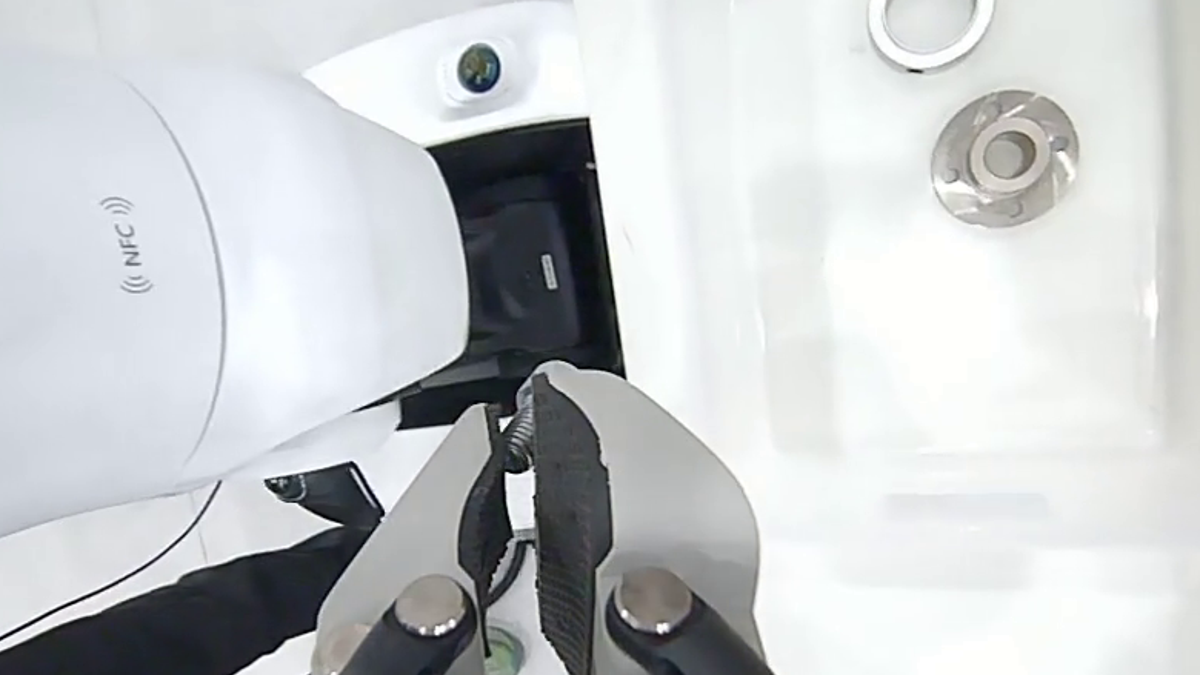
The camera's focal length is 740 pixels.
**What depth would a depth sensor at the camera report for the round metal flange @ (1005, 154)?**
30.1 centimeters from the camera.

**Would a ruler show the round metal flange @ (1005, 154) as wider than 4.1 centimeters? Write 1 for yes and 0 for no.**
1

